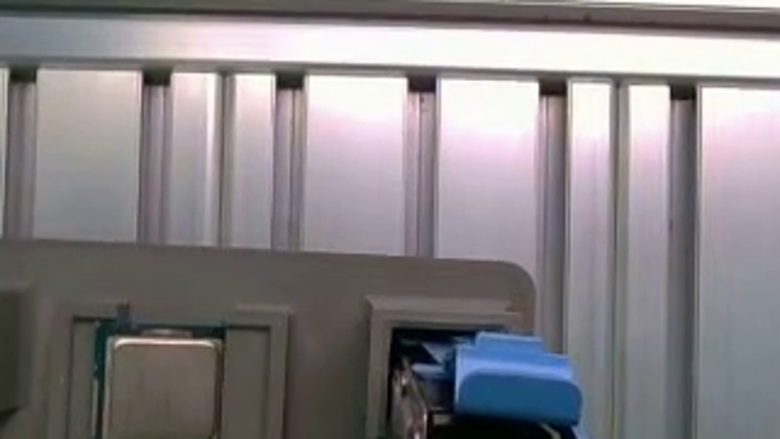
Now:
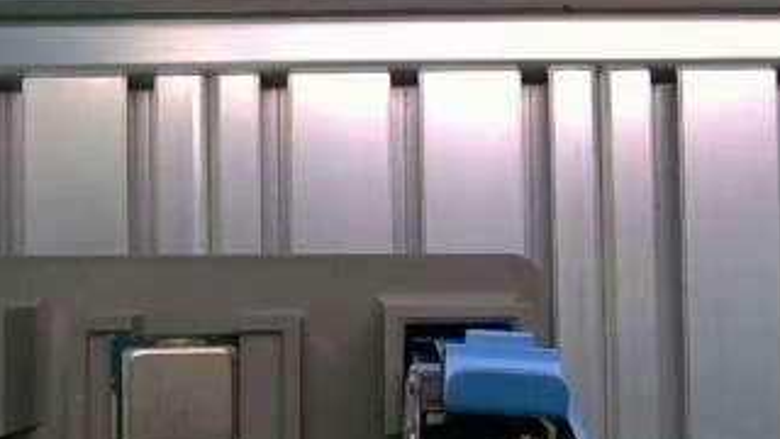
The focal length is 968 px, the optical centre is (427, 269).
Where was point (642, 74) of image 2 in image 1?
[661, 89]
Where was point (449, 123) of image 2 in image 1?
[466, 130]
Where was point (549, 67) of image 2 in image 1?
[568, 78]
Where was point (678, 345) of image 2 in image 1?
[687, 363]
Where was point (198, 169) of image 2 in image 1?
[211, 166]
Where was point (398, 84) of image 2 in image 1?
[415, 89]
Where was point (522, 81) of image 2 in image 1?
[541, 92]
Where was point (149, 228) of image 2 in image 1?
[159, 221]
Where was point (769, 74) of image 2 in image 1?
out of view
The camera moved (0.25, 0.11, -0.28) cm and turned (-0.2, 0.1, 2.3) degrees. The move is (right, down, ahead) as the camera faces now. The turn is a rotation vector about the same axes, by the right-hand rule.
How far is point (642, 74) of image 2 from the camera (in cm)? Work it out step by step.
Match in image 1: (661, 89)
Lens distortion: small
With the camera's turn undone = (661, 89) rotated by (0.2, -0.1, -2.3) degrees = (652, 76)
Parallax in x = 652 - 642 = 10 px
Pixels from centre = 652 - 427 = 225 px
Depth = (focal length * move right - pixels from centre * move ahead) / parallax = (968 * 0.25 - 225 * (-0.28)) / 10 = (242 - (-63)) / 10 = 305 / 10 = 30.5 cm
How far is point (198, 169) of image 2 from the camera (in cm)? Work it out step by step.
Match in image 1: (211, 166)
Lens distortion: small
With the camera's turn undone = (211, 166) rotated by (0.2, -0.1, -2.3) degrees = (205, 171)
Parallax in x = 205 - 198 = 7 px, too small to triangulate
Depth by eye: about 29.1 cm
